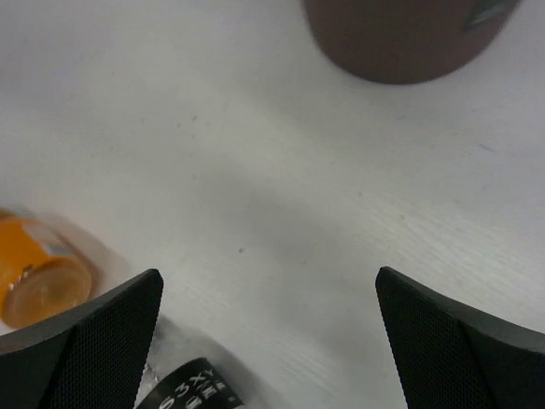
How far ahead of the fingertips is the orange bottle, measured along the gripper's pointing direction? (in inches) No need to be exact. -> 2
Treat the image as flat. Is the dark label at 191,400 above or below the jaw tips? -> below
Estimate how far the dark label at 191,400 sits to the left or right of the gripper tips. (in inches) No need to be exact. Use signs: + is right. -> -2
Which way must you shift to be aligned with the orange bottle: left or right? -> left
